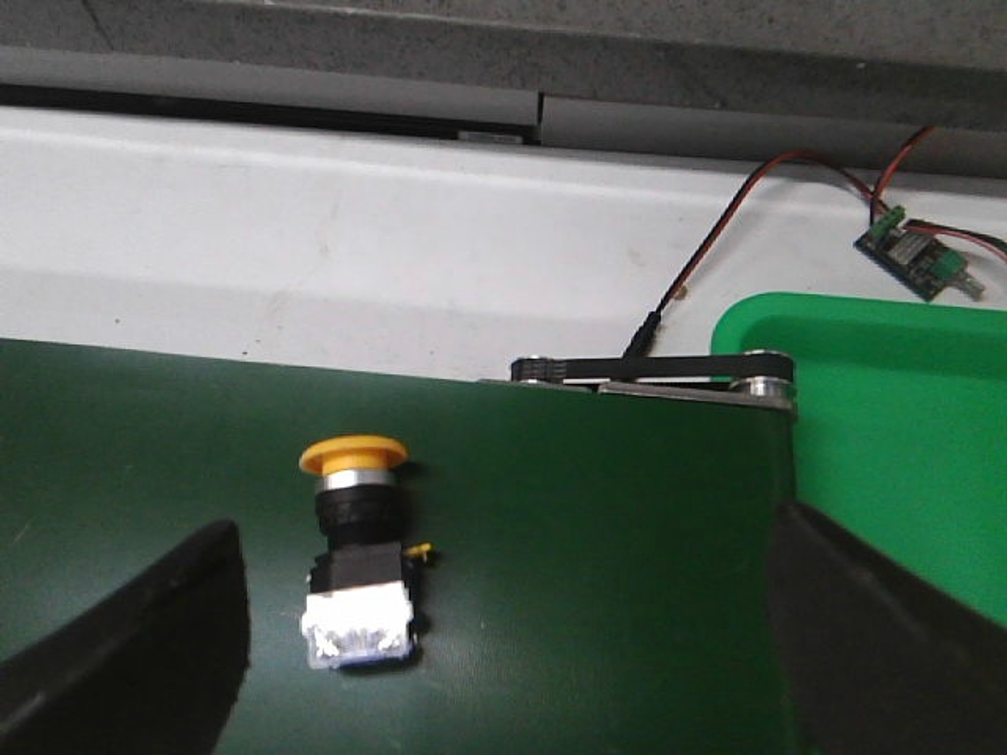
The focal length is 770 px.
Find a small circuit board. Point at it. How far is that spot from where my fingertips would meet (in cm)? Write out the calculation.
Where the fingertips would meet: at (513, 570), depth ~ 11.7 cm
Small circuit board: at (924, 263), depth ~ 39.7 cm
Forward = object depth - fingertip depth = 39.7 - 11.7 = 28.0 cm
Right of the fingertips ~ 21.2 cm
Down from the fingertips ~ -8.2 cm
Distance = sqrt(forward**2 + right**2 + down**2) = sqrt(28.0**2 + 21.2**2 + (-8.2)**2) = 36.1 cm
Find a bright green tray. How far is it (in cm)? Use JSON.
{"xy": [900, 436], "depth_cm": 36.5}
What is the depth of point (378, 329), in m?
0.394
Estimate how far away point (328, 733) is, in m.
0.254
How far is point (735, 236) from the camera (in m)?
0.420
